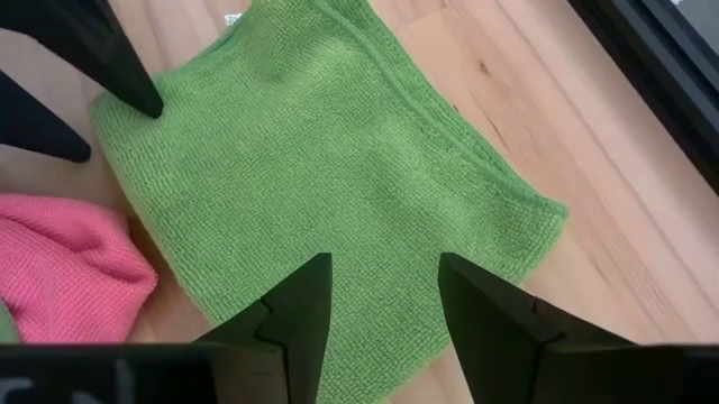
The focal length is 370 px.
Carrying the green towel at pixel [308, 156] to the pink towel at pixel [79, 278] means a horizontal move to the left in the frame.
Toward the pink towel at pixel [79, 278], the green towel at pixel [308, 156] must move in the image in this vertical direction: down.
